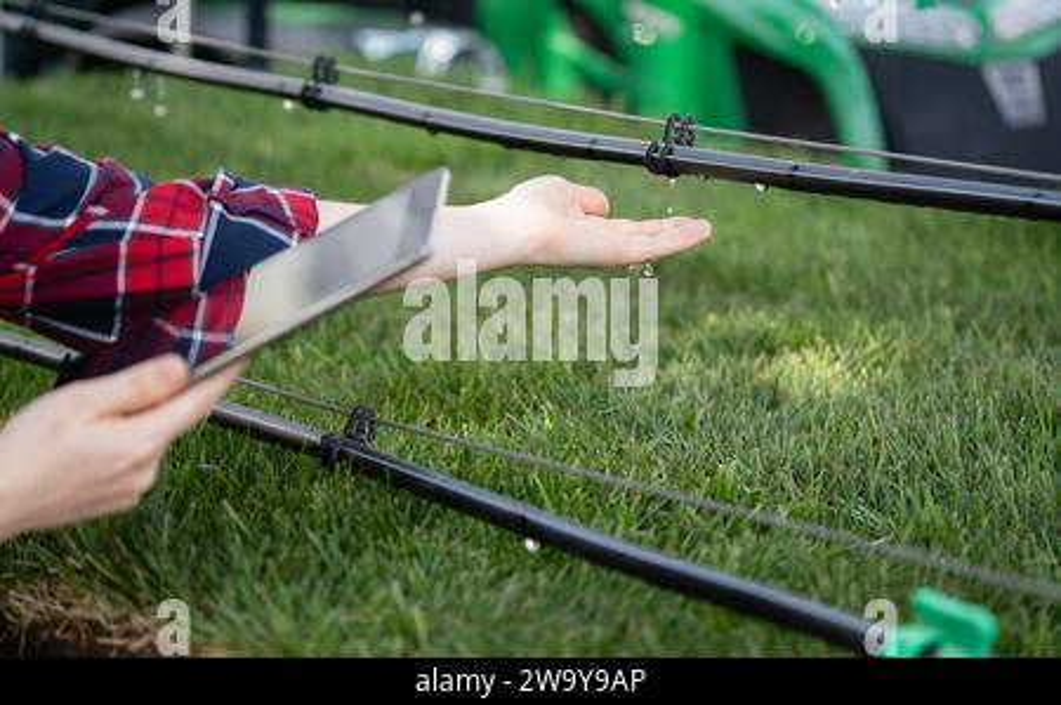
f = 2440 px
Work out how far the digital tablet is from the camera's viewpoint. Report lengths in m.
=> about 1.52 meters
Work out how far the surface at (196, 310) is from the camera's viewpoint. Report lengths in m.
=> about 1.59 meters
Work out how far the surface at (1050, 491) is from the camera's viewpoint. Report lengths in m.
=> about 1.74 meters
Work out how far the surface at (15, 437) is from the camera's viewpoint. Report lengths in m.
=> about 1.48 meters
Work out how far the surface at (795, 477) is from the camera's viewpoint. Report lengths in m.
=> about 1.81 meters
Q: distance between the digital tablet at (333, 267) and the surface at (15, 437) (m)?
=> about 0.22 meters
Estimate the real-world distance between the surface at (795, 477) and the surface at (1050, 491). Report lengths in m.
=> about 0.19 meters
